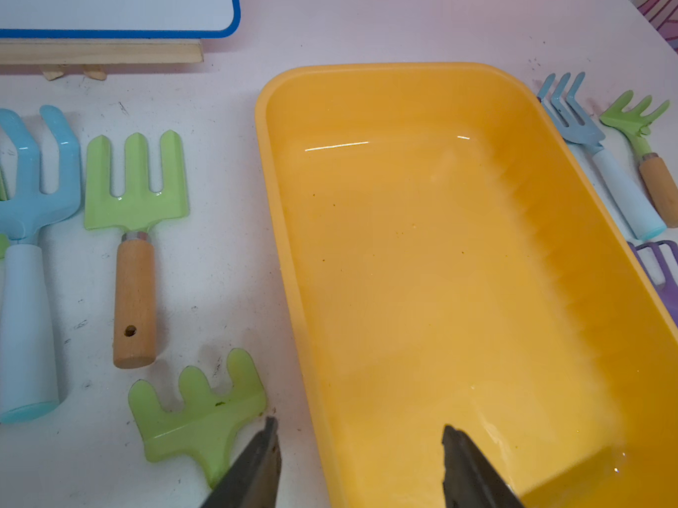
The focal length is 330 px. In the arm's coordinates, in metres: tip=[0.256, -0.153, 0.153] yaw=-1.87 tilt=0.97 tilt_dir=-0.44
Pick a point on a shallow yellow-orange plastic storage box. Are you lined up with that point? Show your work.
Shallow yellow-orange plastic storage box: at (477, 312)
Spot straight below the gripper: (327, 449)
Offset right in the image ≈ 0.129 m
Offset up in the image ≈ 0.094 m
Image right, in the arm's axes = (cos(yaw), sin(yaw)) = (cos(-1.87), sin(-1.87)) = (-0.295, -0.956)
Image up, in the arm's axes = (-sin(yaw), cos(yaw)) = (0.956, -0.295)
Move = offset right · image right + offset up · image up = 0.129 · (-0.295, -0.956) + 0.094 · (0.956, -0.295) = (0.052, -0.151) m
Goal = tip + move = (0.256, -0.153) + (0.052, -0.151) = (0.308, -0.304) m
Distance to move = √(0.052² + (-0.151)²) = 0.160 m
Lined up (within 0.02 m)? 0.160 ≥ 0.02, so no
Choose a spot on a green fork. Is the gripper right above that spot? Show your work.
Green fork: at (143, 207)
Spot straight below the gripper: (327, 449)
Offset right in the image ≈ -0.143 m
Offset up in the image ≈ 0.154 m
Image right, in the arm's axes = (cos(yaw), sin(yaw)) = (cos(-1.87), sin(-1.87)) = (-0.295, -0.956)
Image up, in the arm's axes = (-sin(yaw), cos(yaw)) = (0.956, -0.295)
Move = offset right · image right + offset up · image up = -0.143 · (-0.295, -0.956) + 0.154 · (0.956, -0.295) = (0.189, 0.091) m
Goal = tip + move = (0.256, -0.153) + (0.189, 0.091) = (0.445, -0.062) m
Distance to move = √(0.189² + 0.091²) = 0.210 m
Lined up (within 0.02 m)? 0.210 ≥ 0.02, so no
